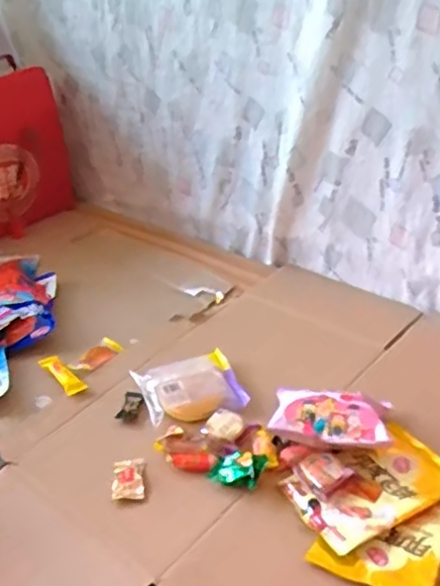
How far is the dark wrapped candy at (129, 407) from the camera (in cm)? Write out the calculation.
Endpoints: (137, 392), (124, 423)
True size ≈ 3.9 cm
Size in the image = √((137 - 124)² + (423 - 392)²) = 34 px
Focal length ≈ 640 px
Depth = focal length · true size / size in the image = 640 · 3.9 / 34 = 73.4 cm
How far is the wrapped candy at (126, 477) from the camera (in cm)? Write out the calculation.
Endpoints: (128, 459), (128, 500)
True size ≈ 4.2 cm
Size in the image = 500 - 459 = 41 px
Depth = focal length · true size / size in the image = 640 · 4.2 / 41 = 65.6 cm
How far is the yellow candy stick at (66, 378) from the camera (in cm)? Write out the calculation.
Endpoints: (46, 356), (79, 393)
True size ≈ 6.2 cm
Size in the image = √((79 - 46)² + (393 - 356)²) = 50 px
Depth = focal length · true size / size in the image = 640 · 6.2 / 50 = 79.4 cm
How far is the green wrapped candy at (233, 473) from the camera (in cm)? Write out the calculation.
Endpoints: (207, 477), (267, 460)
True size ≈ 6.2 cm
Size in the image = √((267 - 207)² + (477 - 460)²) = 62 px
Depth = focal length · true size / size in the image = 640 · 6.2 / 62 = 64.0 cm
